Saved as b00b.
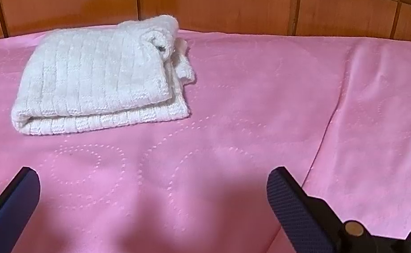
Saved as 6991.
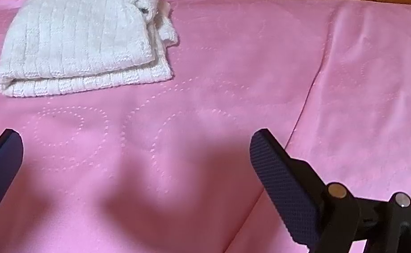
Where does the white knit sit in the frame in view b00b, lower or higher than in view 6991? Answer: lower
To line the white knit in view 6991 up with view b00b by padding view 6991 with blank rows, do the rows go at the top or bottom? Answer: top
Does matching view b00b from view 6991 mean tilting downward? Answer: no
